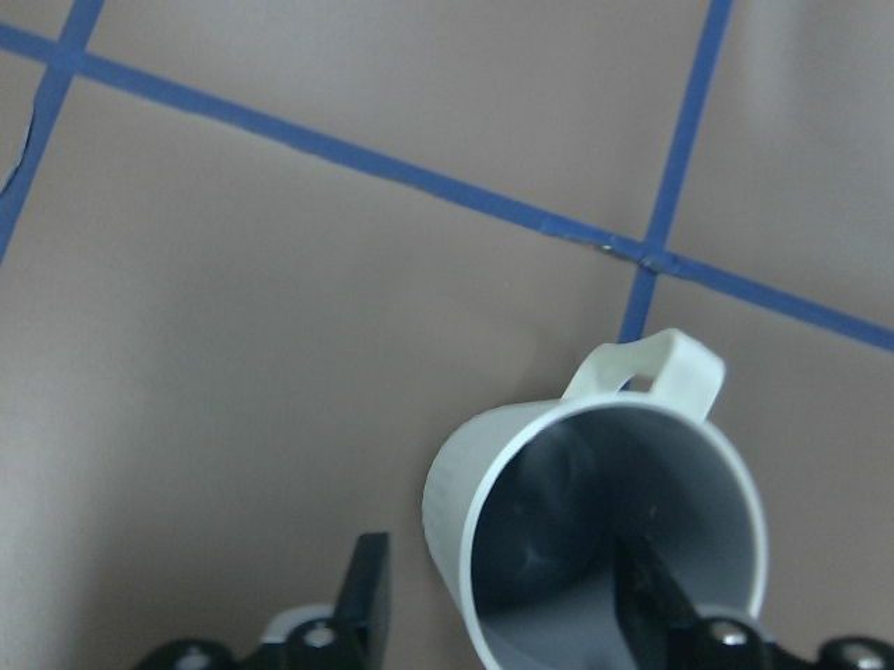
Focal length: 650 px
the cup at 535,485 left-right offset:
right: 0.020 meters
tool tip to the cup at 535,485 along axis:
0.091 meters
